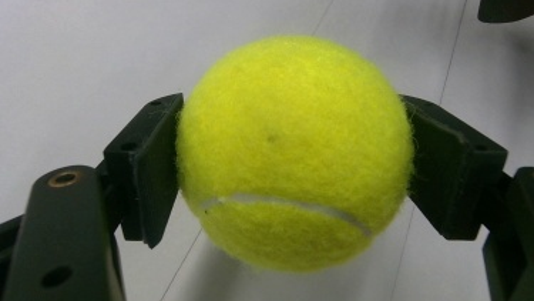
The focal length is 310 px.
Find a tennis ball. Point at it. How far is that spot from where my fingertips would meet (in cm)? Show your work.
Where the fingertips would meet: pixel (281, 129), depth ~ 10.8 cm
Tennis ball: pixel (294, 146), depth ~ 5.8 cm
Forward = object depth - fingertip depth = 5.8 - 10.8 = -5.0 cm
Right of the fingertips ~ 0.0 cm
Down from the fingertips ~ 0.5 cm
Straight-line distance = sqrt(forward**2 + right**2 + down**2) = sqrt((-5.0)**2 + 0.0**2 + 0.5**2) = 5.0 cm
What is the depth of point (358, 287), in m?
0.141
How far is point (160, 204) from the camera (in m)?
0.079
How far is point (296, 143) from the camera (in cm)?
5.8
